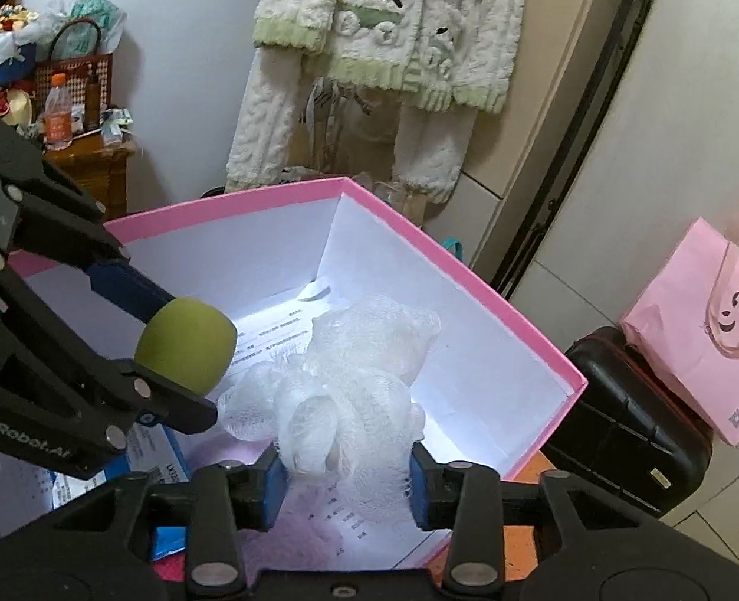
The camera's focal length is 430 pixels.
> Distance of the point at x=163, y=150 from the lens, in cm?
The point at x=163, y=150 sits about 123.1 cm away.
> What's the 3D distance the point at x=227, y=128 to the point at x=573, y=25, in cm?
Around 107.3 cm.
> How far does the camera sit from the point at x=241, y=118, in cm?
79.4 cm, roughly.
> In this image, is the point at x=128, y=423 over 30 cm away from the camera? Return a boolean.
false
